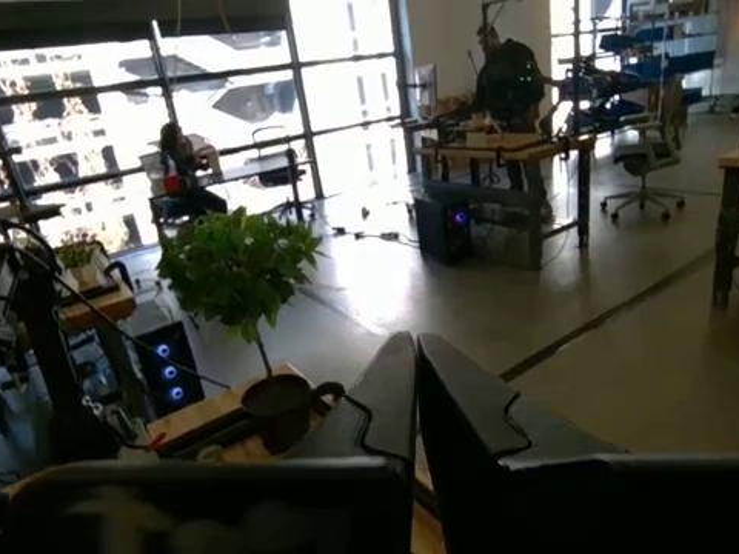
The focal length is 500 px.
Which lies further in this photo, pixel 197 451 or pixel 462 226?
pixel 462 226

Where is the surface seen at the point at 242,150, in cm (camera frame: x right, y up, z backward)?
(-120.1, 120.3, -474.3)

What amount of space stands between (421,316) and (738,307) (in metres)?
1.709

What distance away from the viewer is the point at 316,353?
2821 mm

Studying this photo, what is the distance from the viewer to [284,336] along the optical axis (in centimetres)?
308.5

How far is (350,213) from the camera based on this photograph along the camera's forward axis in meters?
5.189

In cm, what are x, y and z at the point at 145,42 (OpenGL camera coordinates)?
(-186.9, 196.0, -415.3)

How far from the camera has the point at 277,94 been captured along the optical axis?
481.6 centimetres

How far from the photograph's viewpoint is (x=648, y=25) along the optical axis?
15.783 ft

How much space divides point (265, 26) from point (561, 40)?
278.5 cm

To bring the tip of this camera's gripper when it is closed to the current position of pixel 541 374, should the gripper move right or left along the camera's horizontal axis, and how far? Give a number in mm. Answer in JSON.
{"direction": "right", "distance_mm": 799}

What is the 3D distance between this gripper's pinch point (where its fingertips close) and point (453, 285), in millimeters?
3353

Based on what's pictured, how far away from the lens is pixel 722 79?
4.864 meters

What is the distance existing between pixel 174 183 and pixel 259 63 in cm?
154.9

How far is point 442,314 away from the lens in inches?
119.82

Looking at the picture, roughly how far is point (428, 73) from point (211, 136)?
204.5 centimetres

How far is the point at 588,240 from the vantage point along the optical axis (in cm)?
378.1

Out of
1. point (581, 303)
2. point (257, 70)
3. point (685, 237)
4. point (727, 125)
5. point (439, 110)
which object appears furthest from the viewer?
point (727, 125)

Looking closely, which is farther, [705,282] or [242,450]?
[705,282]

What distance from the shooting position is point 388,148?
18.193 ft

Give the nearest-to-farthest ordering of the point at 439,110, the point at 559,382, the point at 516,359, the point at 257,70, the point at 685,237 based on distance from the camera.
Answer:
the point at 559,382, the point at 516,359, the point at 685,237, the point at 439,110, the point at 257,70

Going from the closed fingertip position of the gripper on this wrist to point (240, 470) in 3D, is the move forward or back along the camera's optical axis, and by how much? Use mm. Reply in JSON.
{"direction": "back", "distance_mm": 74}

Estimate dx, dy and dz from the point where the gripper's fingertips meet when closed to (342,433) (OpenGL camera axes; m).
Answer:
(-0.015, -0.002, 0.045)

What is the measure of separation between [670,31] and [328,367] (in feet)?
15.683

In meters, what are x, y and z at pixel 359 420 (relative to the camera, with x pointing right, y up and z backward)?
(-0.001, -0.019, -0.067)

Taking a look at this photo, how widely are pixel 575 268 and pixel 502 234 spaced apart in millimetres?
599

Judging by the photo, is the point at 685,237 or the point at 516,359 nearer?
the point at 516,359
